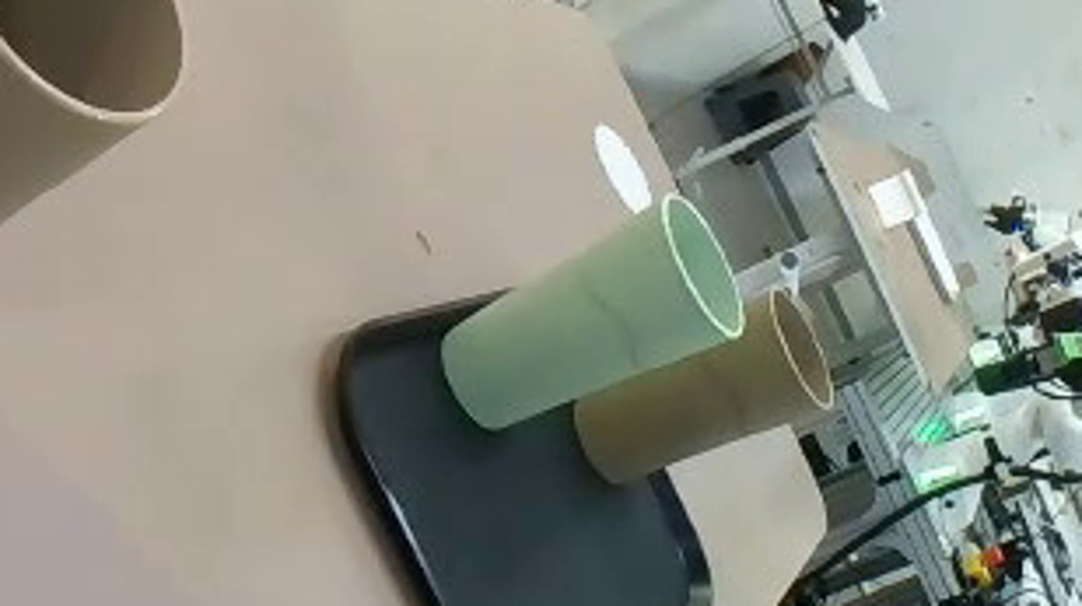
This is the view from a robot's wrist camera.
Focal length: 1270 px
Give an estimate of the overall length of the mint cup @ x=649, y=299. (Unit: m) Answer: 0.170
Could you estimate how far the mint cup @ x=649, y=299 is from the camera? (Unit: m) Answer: 0.646
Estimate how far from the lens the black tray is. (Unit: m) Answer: 0.737
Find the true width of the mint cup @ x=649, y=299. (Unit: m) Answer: 0.068
